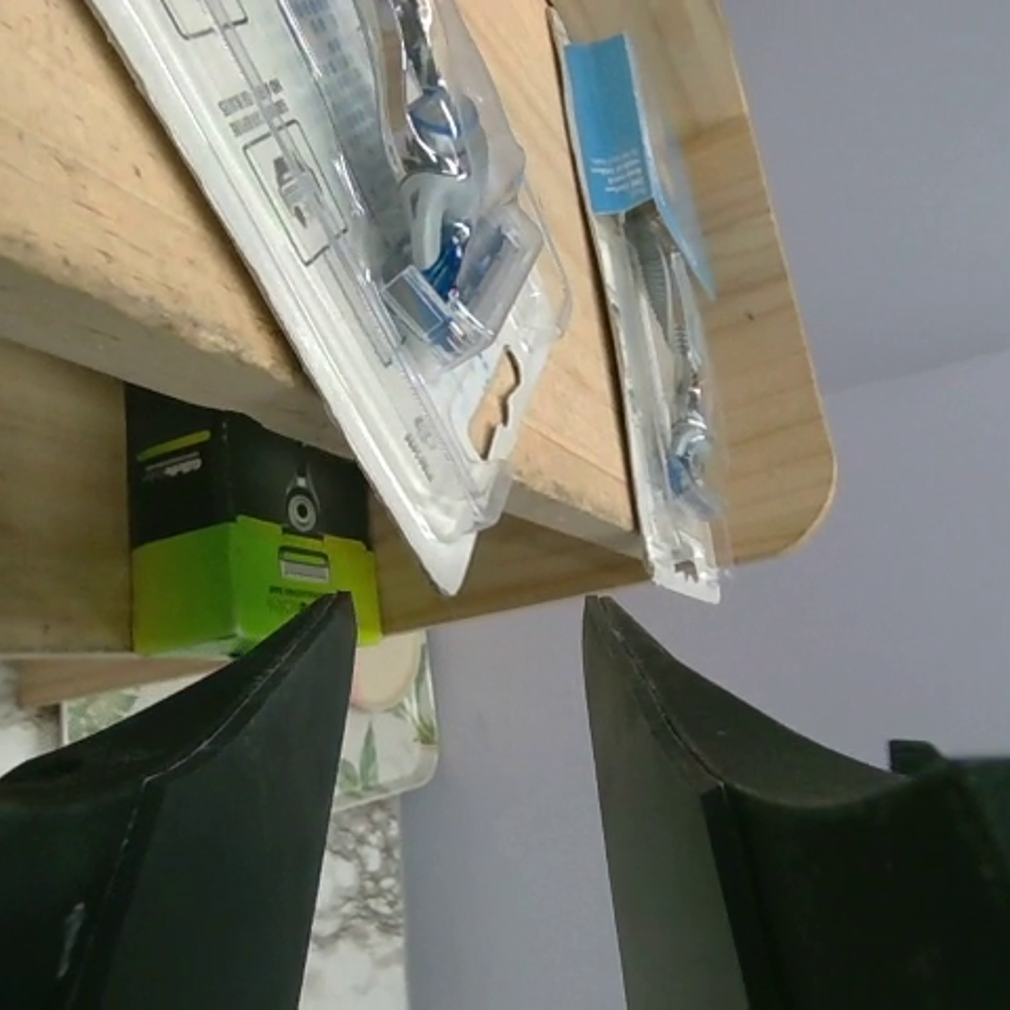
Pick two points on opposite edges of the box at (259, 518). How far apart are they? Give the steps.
True size ≈ 10.7 cm
Edge pixels: (131, 523), (367, 515)
Apparent size = sqrt((367 - 131)^2 + (523 - 515)^2) = 236 px
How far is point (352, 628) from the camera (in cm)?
14.6
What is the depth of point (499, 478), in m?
0.148
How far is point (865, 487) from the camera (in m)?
0.755
